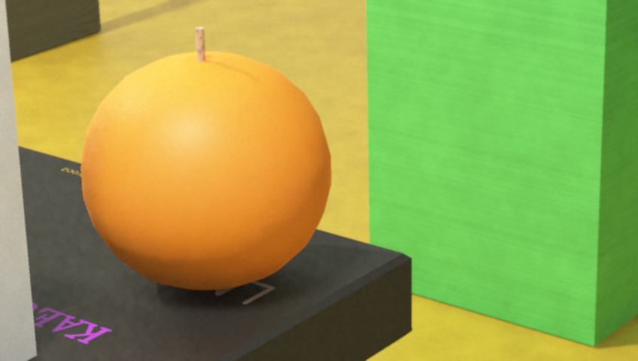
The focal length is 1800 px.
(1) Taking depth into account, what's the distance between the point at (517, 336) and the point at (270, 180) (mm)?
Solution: 1620 mm.
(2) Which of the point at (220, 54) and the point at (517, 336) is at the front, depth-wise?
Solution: The point at (220, 54).
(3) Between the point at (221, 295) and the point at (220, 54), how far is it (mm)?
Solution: 74 mm.
